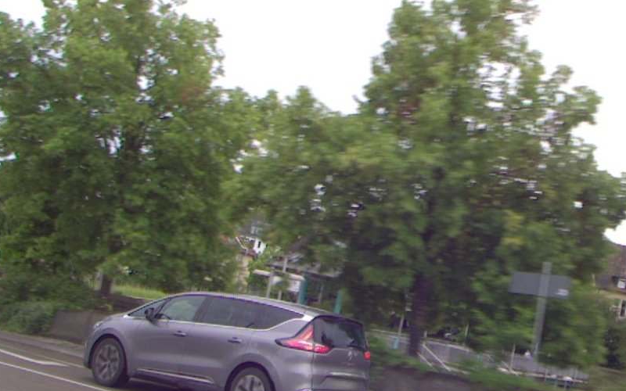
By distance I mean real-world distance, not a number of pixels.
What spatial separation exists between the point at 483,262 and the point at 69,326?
971cm

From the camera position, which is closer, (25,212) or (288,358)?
(288,358)

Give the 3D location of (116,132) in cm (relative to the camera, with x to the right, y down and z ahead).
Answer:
(-517, -153, 2172)

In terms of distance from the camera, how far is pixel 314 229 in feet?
48.4

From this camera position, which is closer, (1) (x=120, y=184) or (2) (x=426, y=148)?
(2) (x=426, y=148)

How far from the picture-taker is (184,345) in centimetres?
1098

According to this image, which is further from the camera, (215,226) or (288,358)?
(215,226)

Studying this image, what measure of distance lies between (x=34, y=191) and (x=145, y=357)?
10.5 metres

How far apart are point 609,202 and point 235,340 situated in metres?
8.26

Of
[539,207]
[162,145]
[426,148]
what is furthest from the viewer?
[162,145]

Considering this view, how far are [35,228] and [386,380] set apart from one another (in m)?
14.7

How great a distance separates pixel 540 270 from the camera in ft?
47.3

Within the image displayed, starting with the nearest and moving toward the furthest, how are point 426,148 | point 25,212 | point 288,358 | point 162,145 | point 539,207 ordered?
1. point 288,358
2. point 426,148
3. point 539,207
4. point 162,145
5. point 25,212

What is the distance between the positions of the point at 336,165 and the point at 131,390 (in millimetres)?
4841

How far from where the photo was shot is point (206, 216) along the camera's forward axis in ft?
64.2

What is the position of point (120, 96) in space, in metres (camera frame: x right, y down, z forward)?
(-4.35, -2.10, 18.81)

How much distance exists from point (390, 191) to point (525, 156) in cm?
244

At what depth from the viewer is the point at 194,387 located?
1071 cm

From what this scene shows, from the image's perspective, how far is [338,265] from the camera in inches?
562

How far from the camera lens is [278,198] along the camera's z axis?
14578mm

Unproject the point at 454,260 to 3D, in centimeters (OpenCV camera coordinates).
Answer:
(282, 121, 1516)

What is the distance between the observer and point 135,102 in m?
18.8

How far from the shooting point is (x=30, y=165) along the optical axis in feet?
67.5
